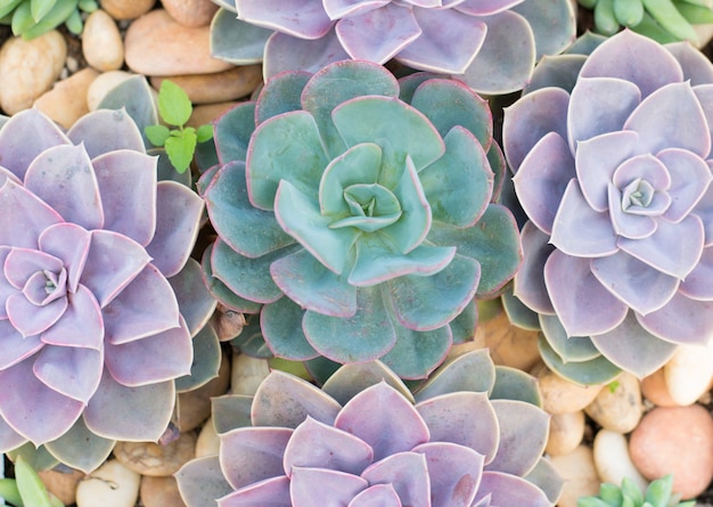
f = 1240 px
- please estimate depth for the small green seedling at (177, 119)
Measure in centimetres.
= 50.5
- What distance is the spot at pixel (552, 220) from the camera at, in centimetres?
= 48.4
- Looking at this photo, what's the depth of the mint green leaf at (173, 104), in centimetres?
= 50.4
